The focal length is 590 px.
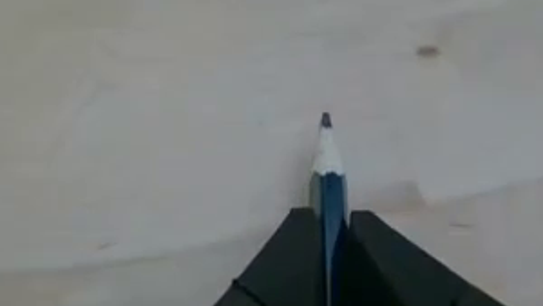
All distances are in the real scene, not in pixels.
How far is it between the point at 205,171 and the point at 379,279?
0.046 metres

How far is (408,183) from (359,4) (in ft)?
0.157

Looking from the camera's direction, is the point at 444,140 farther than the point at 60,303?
Yes

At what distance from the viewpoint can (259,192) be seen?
11.4cm

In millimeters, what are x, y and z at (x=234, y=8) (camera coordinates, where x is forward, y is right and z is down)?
(136, -9, -34)

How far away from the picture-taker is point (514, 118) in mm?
136

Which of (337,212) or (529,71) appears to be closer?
(337,212)

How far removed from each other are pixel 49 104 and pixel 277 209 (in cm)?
5.1

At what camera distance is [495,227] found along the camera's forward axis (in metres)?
0.123

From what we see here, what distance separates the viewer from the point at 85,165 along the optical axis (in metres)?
0.116

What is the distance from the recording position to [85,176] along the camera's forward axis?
11.6cm

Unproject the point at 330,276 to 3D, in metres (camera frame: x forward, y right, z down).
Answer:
(0.101, 0.010, 0.021)

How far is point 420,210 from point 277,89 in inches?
1.54

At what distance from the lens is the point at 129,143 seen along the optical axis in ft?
0.386

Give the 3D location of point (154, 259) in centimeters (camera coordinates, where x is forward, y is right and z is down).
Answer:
(10.7, -2.1, 1.9)

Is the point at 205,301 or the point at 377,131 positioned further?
the point at 377,131

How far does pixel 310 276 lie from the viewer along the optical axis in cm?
7.9

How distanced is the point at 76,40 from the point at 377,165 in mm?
69

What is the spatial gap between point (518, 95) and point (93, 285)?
0.105m

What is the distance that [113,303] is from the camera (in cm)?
10.8

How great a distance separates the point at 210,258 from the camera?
4.24 inches
